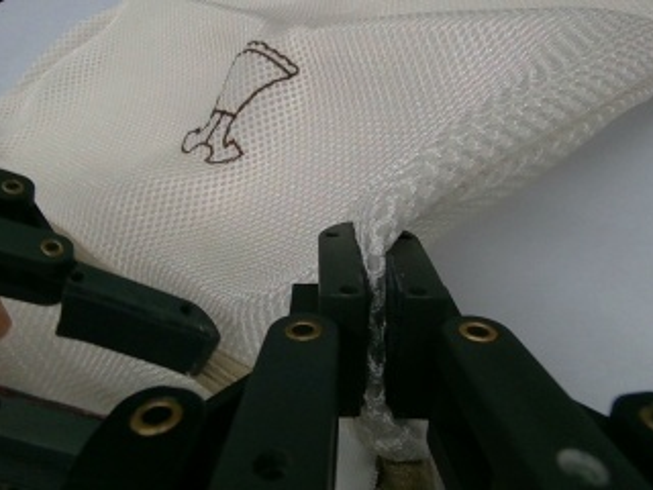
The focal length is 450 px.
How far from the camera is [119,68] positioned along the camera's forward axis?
0.29 meters

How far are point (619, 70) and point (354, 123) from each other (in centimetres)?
10.2

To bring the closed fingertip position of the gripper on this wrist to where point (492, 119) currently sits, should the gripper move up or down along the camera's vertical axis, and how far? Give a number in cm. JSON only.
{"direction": "up", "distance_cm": 4.0}

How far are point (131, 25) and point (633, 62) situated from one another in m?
0.30

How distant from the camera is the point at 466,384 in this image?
0.06 metres

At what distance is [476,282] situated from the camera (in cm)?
16.6

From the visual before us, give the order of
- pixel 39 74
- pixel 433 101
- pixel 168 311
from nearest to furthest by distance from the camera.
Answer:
1. pixel 168 311
2. pixel 433 101
3. pixel 39 74

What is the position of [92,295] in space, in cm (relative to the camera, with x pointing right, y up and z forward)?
(-6.3, -1.3, 11.9)

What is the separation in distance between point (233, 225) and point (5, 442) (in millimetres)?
120

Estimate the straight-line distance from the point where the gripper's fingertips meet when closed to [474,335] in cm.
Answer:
4.5

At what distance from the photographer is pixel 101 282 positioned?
0.12 meters

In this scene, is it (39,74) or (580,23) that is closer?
(580,23)

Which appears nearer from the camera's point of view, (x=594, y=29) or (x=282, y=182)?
(x=594, y=29)

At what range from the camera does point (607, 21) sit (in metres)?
0.16

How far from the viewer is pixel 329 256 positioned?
3.68 inches

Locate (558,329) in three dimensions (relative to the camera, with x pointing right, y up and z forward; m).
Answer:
(0.079, -0.029, 0.150)

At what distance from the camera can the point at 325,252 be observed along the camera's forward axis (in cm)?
9.6

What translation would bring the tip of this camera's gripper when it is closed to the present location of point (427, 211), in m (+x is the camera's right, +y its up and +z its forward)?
(0.019, 0.016, 0.011)

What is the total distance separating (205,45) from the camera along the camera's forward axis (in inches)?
11.05

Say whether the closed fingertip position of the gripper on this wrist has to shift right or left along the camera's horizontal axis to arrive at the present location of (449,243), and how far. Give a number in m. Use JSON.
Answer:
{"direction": "right", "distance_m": 0.041}

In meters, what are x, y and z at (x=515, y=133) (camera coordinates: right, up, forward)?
(0.050, 0.030, 0.118)

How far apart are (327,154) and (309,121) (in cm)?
2.1

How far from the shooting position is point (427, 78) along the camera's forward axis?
187mm

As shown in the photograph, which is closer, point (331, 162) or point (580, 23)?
point (580, 23)

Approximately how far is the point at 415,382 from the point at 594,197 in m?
0.14

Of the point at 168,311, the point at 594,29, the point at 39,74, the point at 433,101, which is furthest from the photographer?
the point at 39,74

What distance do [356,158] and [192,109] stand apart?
11.4cm
